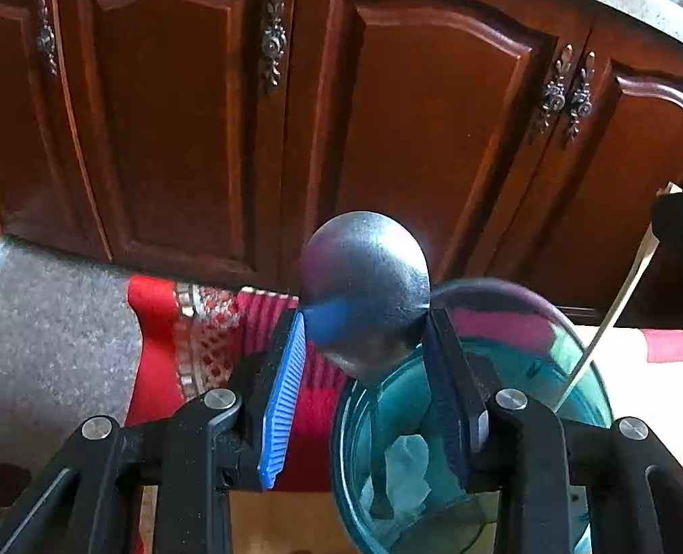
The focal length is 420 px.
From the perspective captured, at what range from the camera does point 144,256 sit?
0.855m

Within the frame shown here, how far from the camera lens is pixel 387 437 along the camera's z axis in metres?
0.176

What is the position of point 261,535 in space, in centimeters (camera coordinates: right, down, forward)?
(-4.8, 15.5, 21.0)

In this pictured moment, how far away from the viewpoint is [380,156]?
621 millimetres

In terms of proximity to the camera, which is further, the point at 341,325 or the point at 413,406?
the point at 413,406

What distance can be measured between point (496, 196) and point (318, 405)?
52.8 cm

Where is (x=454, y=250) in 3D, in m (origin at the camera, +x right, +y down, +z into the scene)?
(0.210, -0.048, 0.753)

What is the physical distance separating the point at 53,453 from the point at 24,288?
461 millimetres

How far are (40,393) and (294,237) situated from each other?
665 mm

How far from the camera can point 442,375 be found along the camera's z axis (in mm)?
93

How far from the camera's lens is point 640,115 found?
0.499 meters

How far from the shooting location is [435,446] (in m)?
0.185

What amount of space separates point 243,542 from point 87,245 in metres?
0.871

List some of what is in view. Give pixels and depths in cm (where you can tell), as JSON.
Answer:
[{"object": "teal glass container", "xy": [590, 391]}, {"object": "brown cabinet doors", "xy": [178, 108], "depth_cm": 58.3}, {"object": "metal spoon", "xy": [363, 293], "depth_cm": 11.3}, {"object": "thin pale stick", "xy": [611, 316]}]

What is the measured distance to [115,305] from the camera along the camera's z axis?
35.08 inches

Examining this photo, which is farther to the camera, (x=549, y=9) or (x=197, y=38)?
(x=197, y=38)

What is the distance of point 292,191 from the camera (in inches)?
27.07

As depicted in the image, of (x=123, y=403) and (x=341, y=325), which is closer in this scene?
(x=341, y=325)
